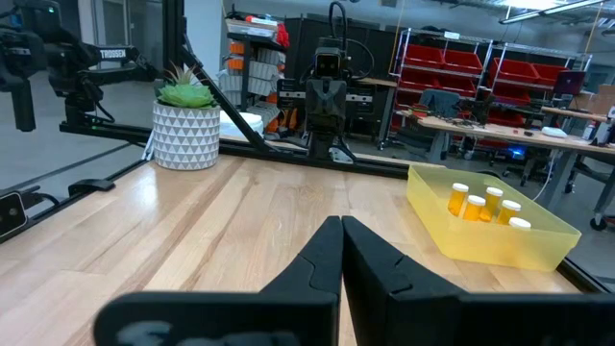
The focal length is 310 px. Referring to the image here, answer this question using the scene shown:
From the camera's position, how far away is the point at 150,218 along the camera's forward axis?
0.44 m

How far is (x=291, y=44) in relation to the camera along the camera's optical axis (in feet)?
10.80

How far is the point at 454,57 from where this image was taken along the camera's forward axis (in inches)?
166.71

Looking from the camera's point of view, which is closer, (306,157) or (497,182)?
(497,182)

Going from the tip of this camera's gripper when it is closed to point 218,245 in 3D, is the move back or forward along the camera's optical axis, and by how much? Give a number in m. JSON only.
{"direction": "forward", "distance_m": 0.296}

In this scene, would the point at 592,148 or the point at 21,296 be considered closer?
the point at 21,296

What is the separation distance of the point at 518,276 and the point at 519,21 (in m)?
5.48

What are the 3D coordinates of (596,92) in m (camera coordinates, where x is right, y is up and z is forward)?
(3.038, 0.868, 3.267)

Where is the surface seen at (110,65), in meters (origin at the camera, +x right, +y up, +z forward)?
(-0.492, 0.271, 0.767)

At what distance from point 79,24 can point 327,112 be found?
596.3cm

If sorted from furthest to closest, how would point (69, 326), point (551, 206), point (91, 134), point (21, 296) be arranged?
point (551, 206) → point (91, 134) → point (21, 296) → point (69, 326)

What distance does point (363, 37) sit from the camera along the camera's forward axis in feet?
13.56

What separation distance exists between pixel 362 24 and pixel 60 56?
4.54 m

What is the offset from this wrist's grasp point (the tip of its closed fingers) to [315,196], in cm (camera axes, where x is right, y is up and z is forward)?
(0.2, -2.3, 48.7)

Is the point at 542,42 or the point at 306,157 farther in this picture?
the point at 542,42

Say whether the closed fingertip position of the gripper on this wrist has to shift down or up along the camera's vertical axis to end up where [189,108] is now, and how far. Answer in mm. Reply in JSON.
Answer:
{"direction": "up", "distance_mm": 146}

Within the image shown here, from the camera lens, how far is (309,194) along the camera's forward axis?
23.69 inches

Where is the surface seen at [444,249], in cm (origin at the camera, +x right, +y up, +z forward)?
(19.9, -10.9, 45.5)

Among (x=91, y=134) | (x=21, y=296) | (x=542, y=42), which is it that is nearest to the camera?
(x=21, y=296)

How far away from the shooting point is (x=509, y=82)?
13.479 ft

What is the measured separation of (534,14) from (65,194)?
5.86 meters

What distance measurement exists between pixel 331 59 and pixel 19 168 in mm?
2909

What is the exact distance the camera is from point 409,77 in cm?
428.6

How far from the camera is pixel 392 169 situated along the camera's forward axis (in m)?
0.76

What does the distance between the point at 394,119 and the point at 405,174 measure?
11.724 feet

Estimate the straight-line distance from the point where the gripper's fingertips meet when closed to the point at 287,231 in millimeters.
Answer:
362

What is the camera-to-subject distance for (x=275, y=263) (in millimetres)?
384
